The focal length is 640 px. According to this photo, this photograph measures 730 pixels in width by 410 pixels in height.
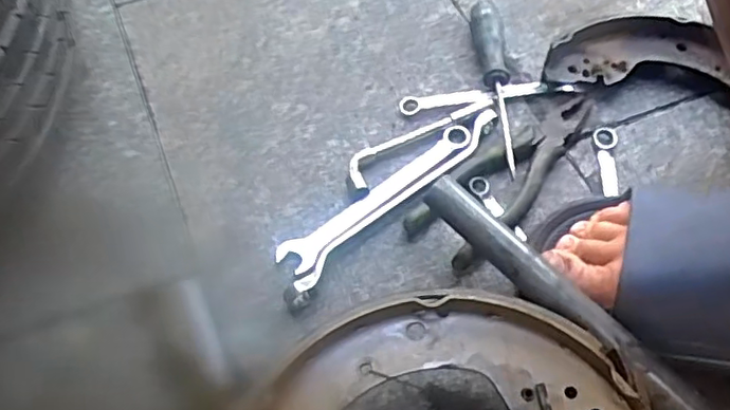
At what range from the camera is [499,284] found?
1.508ft

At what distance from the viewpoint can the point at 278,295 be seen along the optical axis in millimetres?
448

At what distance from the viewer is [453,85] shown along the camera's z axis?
56.0cm

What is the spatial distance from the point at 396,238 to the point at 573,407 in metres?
0.182

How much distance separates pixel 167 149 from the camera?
0.513m

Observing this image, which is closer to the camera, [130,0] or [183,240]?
[183,240]

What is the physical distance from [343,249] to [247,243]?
7.0cm

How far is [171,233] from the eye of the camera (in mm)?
470

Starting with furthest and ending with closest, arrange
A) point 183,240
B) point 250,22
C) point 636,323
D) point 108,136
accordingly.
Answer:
point 250,22
point 108,136
point 183,240
point 636,323

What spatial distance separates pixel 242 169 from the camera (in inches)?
19.83

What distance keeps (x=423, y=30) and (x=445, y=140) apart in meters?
0.134

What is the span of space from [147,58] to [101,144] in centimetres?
9.6

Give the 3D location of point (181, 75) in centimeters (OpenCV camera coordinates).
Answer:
(-15.8, -11.2, 55.4)

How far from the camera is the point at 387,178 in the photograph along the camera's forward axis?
19.99 inches

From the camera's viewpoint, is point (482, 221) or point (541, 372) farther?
point (482, 221)

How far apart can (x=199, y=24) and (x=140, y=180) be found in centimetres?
17.1

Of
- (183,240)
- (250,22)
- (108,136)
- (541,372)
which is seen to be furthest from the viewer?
(250,22)

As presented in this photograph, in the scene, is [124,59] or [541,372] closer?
[541,372]

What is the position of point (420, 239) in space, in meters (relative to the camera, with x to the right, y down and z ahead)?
(0.041, 0.026, 0.479)

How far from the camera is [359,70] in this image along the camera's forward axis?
1.850 ft

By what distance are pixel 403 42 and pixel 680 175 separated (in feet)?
0.858

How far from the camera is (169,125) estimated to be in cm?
52.7

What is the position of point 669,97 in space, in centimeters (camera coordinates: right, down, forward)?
(26.4, -9.3, 55.8)
